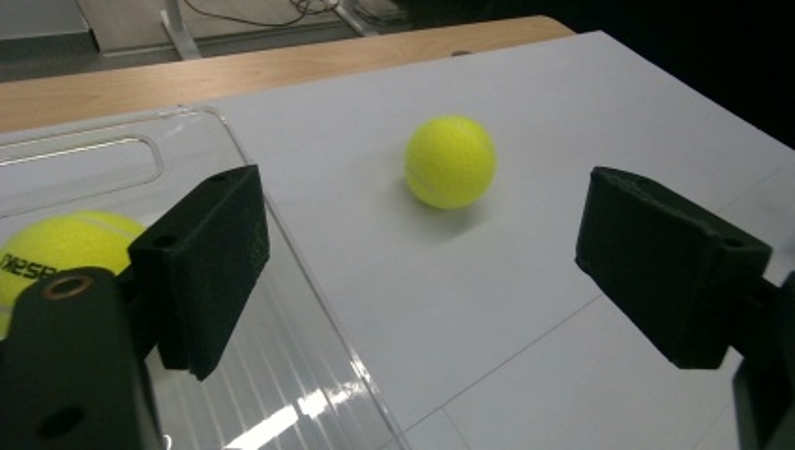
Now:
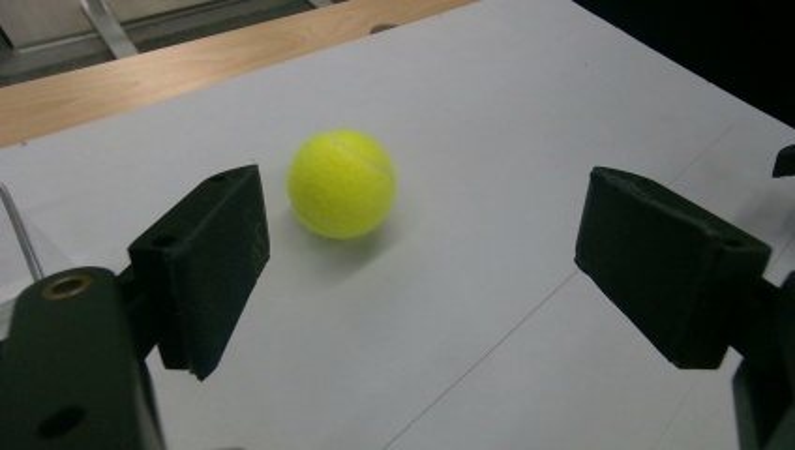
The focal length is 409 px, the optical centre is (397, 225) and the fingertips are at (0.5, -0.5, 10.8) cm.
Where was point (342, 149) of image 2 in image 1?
[461, 128]
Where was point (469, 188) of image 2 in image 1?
[545, 187]
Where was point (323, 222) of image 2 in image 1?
[438, 187]
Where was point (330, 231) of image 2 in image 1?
[439, 198]
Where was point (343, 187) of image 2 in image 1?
[461, 157]
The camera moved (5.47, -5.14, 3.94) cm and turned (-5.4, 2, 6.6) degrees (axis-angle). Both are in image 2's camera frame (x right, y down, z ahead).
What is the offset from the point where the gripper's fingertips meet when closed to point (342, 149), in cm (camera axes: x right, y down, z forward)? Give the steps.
Same point in image 1: (461, 128)
Lens distortion: small
With the camera's turn undone = (461, 128) rotated by (5.4, -2, -6.6) degrees = (434, 81)
Parallax in x = 434 - 342 = 92 px
Pixels from centre = 434 - 397 = 37 px
Depth = (focal length * move right - pixels from centre * move ahead) / parallax = (409 * 5.47 - 37 * 3.94) / 92 = (2237.23 - 145.78) / 92 = 2091.45 / 92 = 22.7 cm
Right of the camera = (x - centre x) * depth / focal length = (342 - 397) * 22.7 / 409 = -3.1 cm
Down from the camera = (y - centre y) * depth / focal length = (149 - 225) * 22.7 / 409 = -4.2 cm
From the fingertips = (right, down, depth) - fingertips = (-3.1, -4.2, 22.7) - (0.5, -0.5, 10.8) = (-3.6, -3.7, 11.9) cm
Between the fingers? no
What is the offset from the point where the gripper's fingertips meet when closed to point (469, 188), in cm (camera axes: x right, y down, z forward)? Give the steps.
Same point in image 1: (545, 187)
Lens distortion: small
With the camera's turn undone = (545, 187) rotated by (5.4, -2, -6.6) degrees = (524, 132)
Parallax in y = 132 - 188 = -56 px
Pixels from centre = 132 - 225 = -93 px
Depth = (focal length * move down - pixels from centre * move ahead) / parallax = (409 * (-5.14) - (-93) * 3.94) / (-56) = (-2102.26 - (-366.42)) / (-56) = -1735.84 / (-56) = 31.0 cm
Right of the camera = (x - centre x) * depth / focal length = (469 - 397) * 31.0 / 409 = 5.5 cm
Down from the camera = (y - centre y) * depth / focal length = (188 - 225) * 31.0 / 409 = -2.8 cm
From the fingertips = (right, down, depth) - fingertips = (5.5, -2.8, 31.0) - (0.5, -0.5, 10.8) = (5.0, -2.3, 20.2) cm
Between the fingers? no
